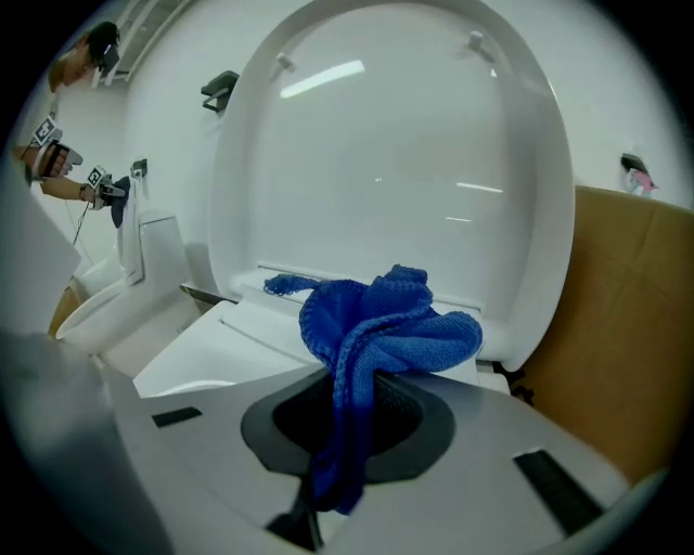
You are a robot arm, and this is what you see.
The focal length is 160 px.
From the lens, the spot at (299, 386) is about 0.066 meters away.
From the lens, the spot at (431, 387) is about 0.064 meters away.
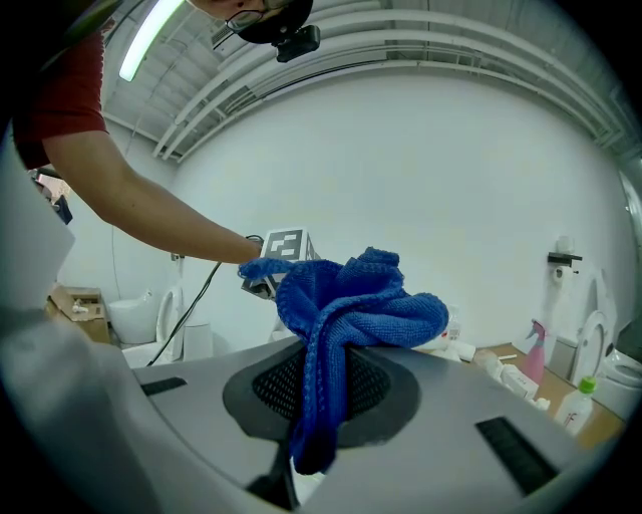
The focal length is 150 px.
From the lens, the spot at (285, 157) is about 0.927 meters away.
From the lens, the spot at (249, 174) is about 1.032 meters away.
